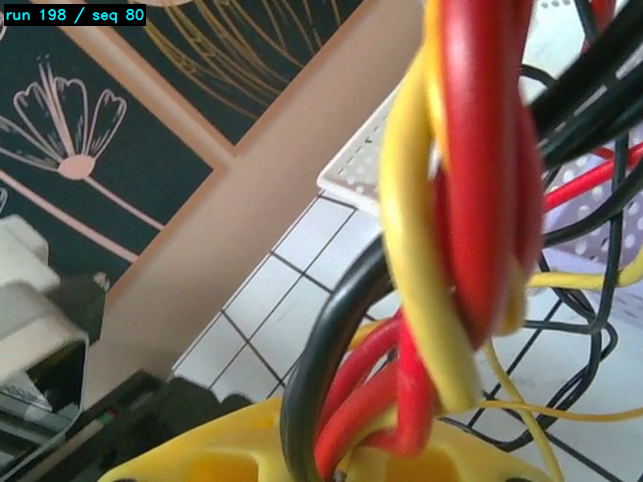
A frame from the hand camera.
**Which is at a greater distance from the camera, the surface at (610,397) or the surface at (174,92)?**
the surface at (174,92)

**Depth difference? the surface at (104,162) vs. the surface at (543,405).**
approximately 33.5 cm

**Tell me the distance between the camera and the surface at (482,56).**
approximately 4.4 cm

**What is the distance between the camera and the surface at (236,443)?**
approximately 7.3 cm

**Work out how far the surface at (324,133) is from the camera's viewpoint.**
approximately 79.2 cm

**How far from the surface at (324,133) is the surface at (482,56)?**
approximately 76.2 cm

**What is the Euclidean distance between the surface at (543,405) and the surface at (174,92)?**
approximately 57.0 cm

